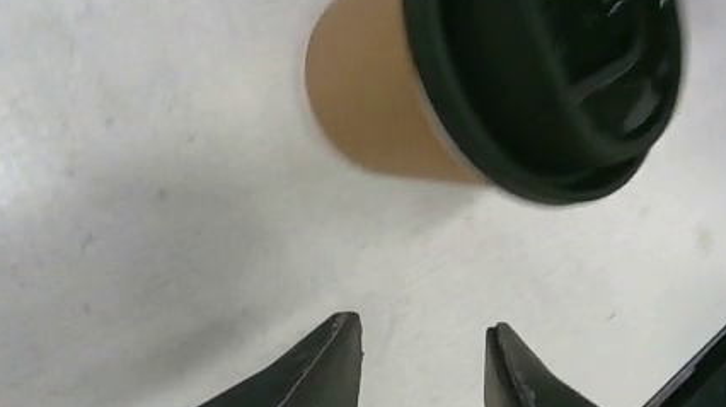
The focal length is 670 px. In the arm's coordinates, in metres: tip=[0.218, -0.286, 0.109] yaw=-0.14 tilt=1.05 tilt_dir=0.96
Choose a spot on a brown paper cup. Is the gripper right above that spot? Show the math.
Brown paper cup: pixel (372, 111)
Where the gripper would land: (258, 306)
Gap right in the picture ≈ 0.013 m
Gap up in the picture ≈ 0.057 m
Picture right, in the arm's axes = (cos(yaw), sin(yaw)) = (cos(-0.14), sin(-0.14)) = (0.990, -0.140)
Picture up, in the arm's axes = (-sin(yaw), cos(yaw)) = (0.140, 0.990)
Move = gap right × picture right + gap up × picture up = 0.013 × (0.990, -0.140) + 0.057 × (0.140, 0.990) = (0.021, 0.055) m
Goal = tip + move = (0.218, -0.286) + (0.021, 0.055) = (0.239, -0.231) m
Distance to move = √(0.021² + 0.055²) = 0.059 m
Lined up (within 0.02 m)? 0.059 ≥ 0.02, so no
